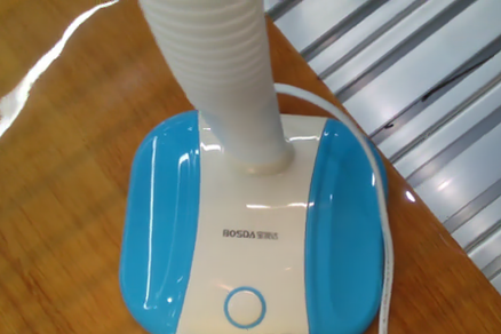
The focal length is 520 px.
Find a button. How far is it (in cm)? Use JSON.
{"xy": [244, 302], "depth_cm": 32.3}
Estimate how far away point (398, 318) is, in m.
0.349
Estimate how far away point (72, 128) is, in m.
0.374
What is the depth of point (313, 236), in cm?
32.8
